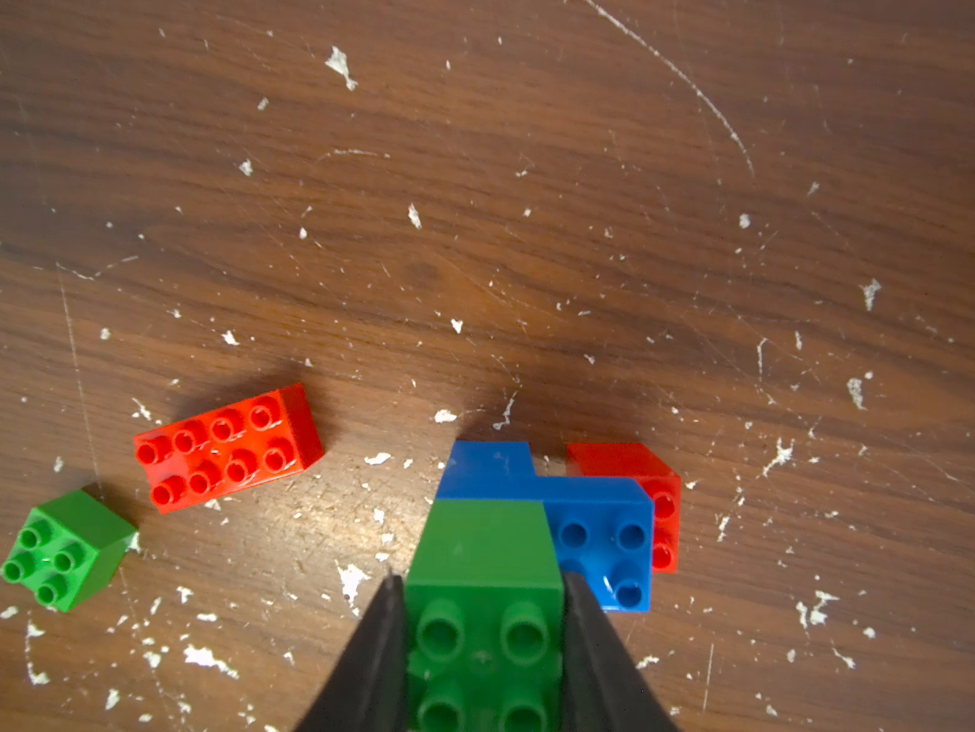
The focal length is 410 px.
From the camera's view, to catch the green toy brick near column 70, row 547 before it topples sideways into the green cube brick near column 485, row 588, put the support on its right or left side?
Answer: right
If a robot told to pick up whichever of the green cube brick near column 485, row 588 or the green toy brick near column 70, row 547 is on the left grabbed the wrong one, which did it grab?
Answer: the green cube brick
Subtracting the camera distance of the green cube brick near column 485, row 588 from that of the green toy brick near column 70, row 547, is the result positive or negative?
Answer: positive
